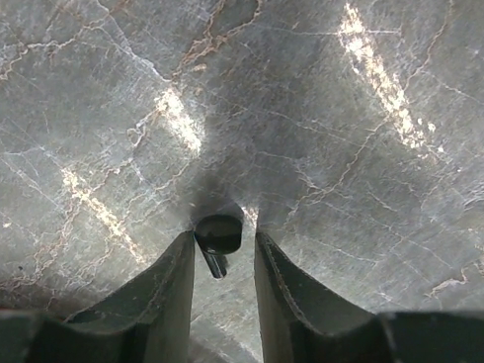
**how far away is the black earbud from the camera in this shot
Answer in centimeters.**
14.7 centimeters

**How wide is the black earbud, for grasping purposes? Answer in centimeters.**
1.7 centimeters

